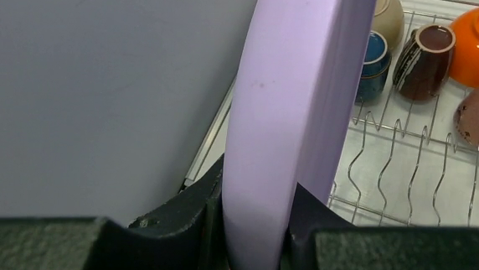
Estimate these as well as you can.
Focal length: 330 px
**If we cropped this photo down to only its right half, would the dark blue mug at <377, 64> still be in it?**
yes

**Is the horizontal gap from the dark brown mug at <423, 64> to the right edge bigger than half the image width?**
no

